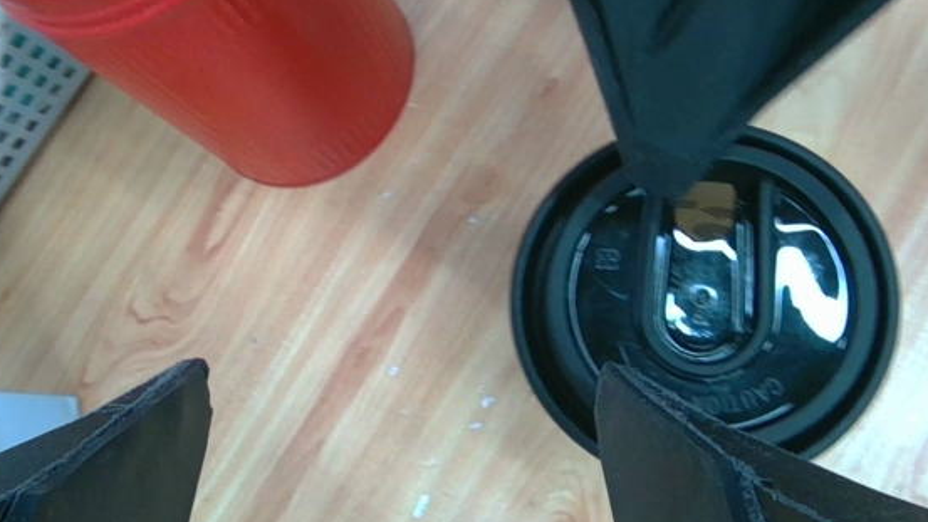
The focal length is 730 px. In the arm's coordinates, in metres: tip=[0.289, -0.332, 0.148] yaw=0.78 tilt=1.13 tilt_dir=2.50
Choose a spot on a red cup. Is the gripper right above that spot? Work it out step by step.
Red cup: at (237, 22)
Where the gripper would land: (510, 420)
Offset right in the picture: about -0.058 m
Offset up in the picture: about 0.109 m
Picture right, in the arm's axes = (cos(yaw), sin(yaw)) = (cos(0.78), sin(0.78)) = (0.711, 0.703)
Picture up, in the arm's axes = (-sin(yaw), cos(yaw)) = (-0.703, 0.711)
Move = offset right * picture right + offset up * picture up = -0.058 * (0.711, 0.703) + 0.109 * (-0.703, 0.711) = (-0.118, 0.037) m
Goal = tip + move = (0.289, -0.332) + (-0.118, 0.037) = (0.171, -0.295) m
Distance to move = sqrt((-0.118)^2 + 0.037^2) = 0.124 m
Lined up (within 0.02 m)? 0.124 >= 0.02, so no
